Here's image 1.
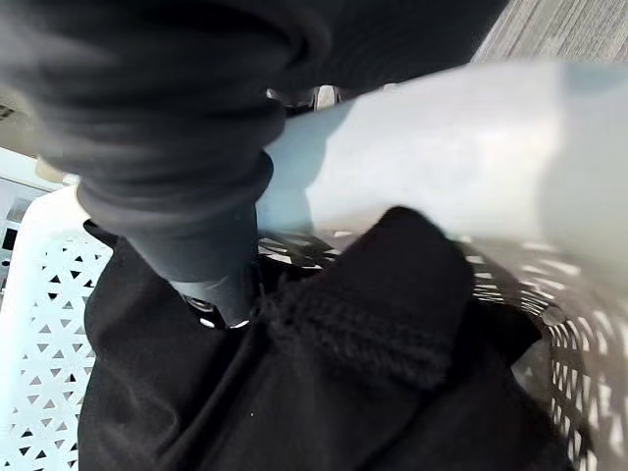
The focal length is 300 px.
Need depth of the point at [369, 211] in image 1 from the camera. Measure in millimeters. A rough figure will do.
64
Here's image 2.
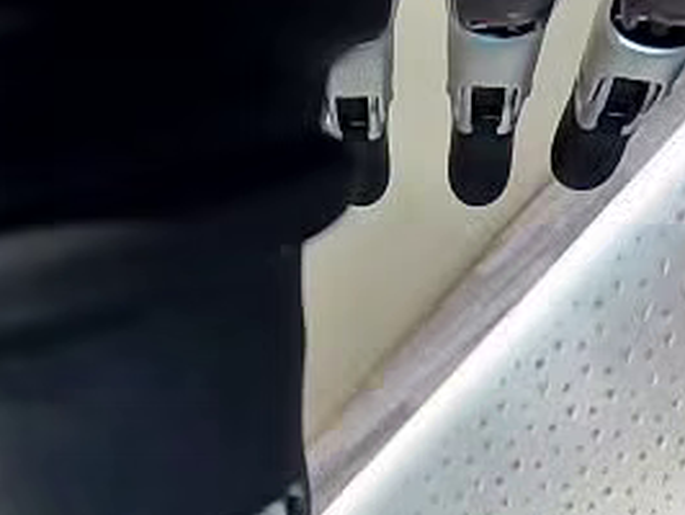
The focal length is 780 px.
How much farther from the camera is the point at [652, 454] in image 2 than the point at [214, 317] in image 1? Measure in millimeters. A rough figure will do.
175
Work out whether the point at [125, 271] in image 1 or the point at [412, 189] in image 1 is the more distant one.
point at [125, 271] in image 1
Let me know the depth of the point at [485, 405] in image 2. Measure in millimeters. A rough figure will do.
259
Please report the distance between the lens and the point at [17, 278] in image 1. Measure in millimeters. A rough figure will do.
153
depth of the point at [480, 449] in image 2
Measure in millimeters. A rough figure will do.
263
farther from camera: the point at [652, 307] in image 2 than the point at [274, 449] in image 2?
Yes.
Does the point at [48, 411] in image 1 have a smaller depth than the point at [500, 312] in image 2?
Yes.
